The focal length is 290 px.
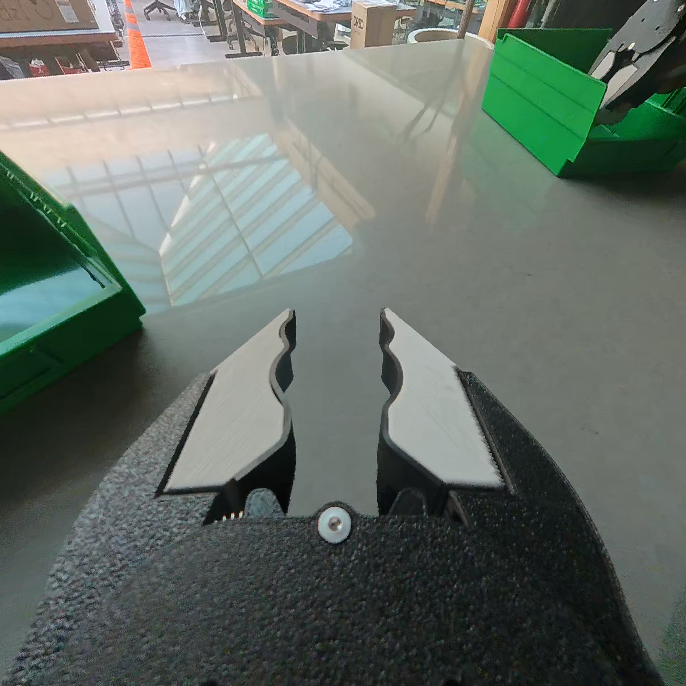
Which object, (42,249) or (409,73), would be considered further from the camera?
(409,73)

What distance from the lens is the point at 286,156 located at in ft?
1.383

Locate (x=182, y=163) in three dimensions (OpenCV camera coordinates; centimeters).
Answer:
(-22.3, -25.0, 40.1)

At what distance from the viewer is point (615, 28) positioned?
90.3 centimetres

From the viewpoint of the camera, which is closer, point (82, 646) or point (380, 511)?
point (82, 646)

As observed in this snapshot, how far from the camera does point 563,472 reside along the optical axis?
18.9cm

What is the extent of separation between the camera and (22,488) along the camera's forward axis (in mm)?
175

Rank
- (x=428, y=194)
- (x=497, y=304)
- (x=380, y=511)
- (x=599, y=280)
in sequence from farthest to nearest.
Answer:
(x=428, y=194), (x=599, y=280), (x=497, y=304), (x=380, y=511)

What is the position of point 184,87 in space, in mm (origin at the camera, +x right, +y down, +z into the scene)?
(-311, -502, 565)

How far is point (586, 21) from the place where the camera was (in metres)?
0.831

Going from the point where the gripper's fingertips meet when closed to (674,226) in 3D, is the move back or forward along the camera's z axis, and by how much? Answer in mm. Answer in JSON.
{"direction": "forward", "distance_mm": 195}

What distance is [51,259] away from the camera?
0.283 m

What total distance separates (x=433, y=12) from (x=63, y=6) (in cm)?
424.7

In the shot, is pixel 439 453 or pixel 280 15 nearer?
pixel 439 453

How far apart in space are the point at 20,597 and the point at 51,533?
0.027m

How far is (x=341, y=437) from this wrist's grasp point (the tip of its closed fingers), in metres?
0.091

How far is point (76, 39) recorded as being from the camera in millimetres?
1523

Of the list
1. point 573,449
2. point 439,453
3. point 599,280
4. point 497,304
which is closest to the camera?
point 439,453

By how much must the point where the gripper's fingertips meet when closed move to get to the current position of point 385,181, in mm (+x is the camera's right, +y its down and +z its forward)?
(57, -204, 236)

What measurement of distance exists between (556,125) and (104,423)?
23.98 inches

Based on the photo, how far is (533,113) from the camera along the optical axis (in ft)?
1.408

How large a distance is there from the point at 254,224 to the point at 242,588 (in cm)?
34.3

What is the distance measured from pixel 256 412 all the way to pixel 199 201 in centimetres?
36.5

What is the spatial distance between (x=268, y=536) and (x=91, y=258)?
25.6 centimetres

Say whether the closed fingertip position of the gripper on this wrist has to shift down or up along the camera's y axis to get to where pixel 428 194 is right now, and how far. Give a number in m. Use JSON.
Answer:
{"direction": "up", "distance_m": 0.178}

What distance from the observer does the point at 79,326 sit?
19.1 centimetres

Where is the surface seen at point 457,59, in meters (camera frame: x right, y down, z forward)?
(0.291, -0.724, 0.735)
